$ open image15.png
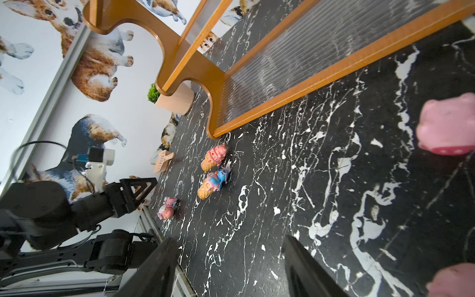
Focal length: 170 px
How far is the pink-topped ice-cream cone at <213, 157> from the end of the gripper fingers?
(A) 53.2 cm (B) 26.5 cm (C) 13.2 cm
B

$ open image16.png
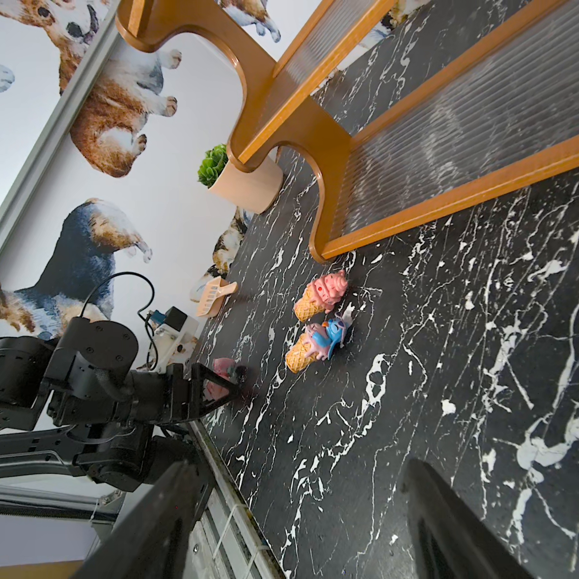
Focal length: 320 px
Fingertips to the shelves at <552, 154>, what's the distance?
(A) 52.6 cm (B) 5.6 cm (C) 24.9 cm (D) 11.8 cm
C

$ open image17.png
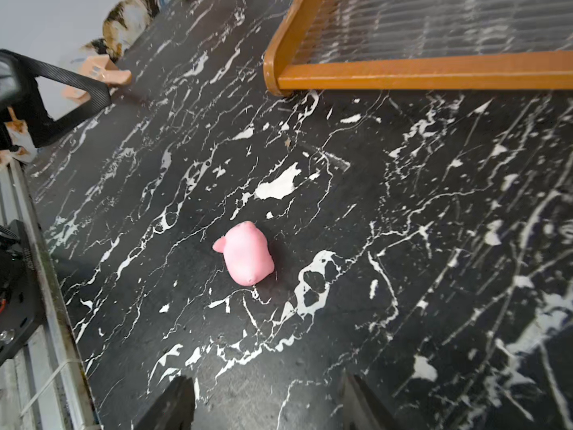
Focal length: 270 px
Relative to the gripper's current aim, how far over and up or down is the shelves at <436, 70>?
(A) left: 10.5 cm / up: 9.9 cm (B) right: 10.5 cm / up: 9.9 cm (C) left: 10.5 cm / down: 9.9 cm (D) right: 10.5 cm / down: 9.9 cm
B

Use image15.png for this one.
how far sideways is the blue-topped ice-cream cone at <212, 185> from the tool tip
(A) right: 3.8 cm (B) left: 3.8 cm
B

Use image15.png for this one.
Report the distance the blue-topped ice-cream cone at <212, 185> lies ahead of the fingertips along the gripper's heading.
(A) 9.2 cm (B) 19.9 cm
B

